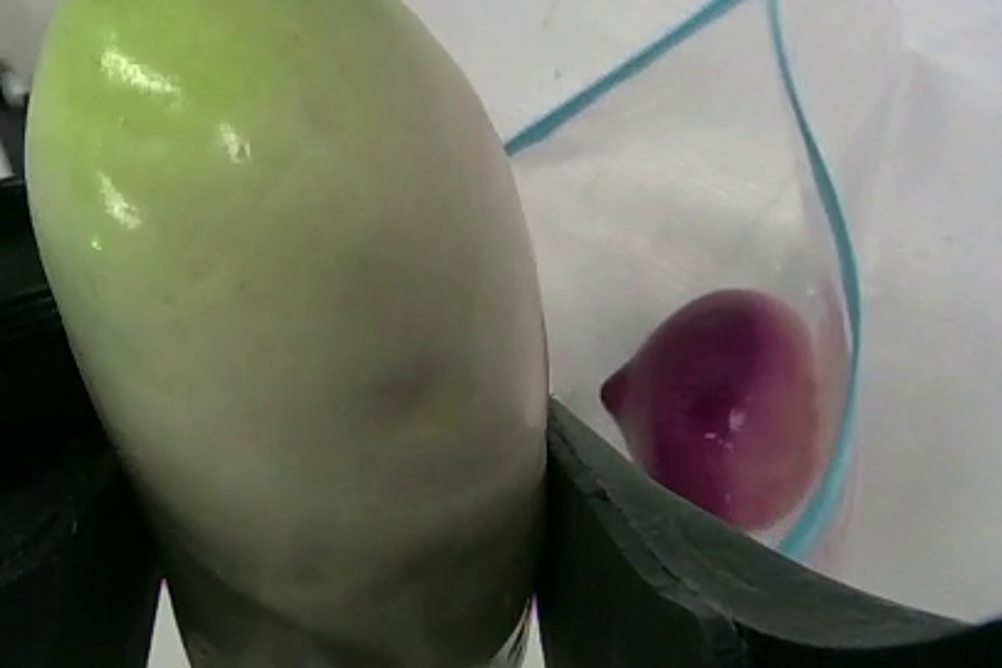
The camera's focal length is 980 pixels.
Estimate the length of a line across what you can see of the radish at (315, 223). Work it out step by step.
Physical size ≈ 5.2 cm
Edge pixels: (48, 275), (512, 185)
Size in the image = √((512 − 48)² + (275 − 185)²) = 473 px
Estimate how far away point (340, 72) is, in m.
0.094
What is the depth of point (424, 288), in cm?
9.8
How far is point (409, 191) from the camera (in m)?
0.095
